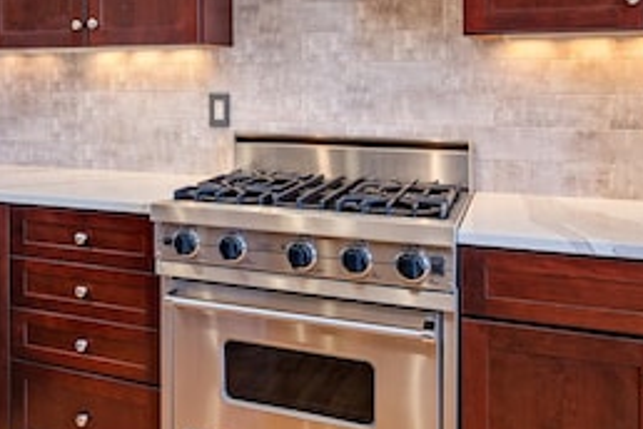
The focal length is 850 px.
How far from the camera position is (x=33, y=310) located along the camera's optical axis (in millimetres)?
2548

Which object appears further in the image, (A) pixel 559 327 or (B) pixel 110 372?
(B) pixel 110 372

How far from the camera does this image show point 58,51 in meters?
3.00

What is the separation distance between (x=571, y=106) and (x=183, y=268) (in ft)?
3.97

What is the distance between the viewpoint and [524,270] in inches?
83.1

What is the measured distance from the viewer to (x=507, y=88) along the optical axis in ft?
8.81

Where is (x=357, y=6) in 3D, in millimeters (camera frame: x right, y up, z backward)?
(107, 665, -2768)

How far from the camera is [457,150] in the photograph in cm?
272

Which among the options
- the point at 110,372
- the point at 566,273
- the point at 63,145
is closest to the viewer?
the point at 566,273

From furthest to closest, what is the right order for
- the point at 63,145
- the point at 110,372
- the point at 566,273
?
the point at 63,145 > the point at 110,372 > the point at 566,273

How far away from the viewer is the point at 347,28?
278 centimetres

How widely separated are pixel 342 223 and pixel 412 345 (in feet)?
1.10

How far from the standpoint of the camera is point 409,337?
7.16 feet

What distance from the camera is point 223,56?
2.92 meters

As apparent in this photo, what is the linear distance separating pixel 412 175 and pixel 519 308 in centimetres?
74

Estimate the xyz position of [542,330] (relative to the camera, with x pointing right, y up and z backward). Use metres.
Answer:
(0.48, -0.26, -2.12)

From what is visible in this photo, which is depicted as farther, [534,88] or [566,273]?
[534,88]

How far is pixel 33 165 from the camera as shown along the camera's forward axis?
125 inches

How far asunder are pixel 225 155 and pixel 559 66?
1075mm

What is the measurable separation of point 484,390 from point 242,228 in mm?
690

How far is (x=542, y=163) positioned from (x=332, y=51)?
71cm

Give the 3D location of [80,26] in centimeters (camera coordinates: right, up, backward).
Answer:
(-80, 63, -273)

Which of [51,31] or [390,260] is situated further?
[51,31]
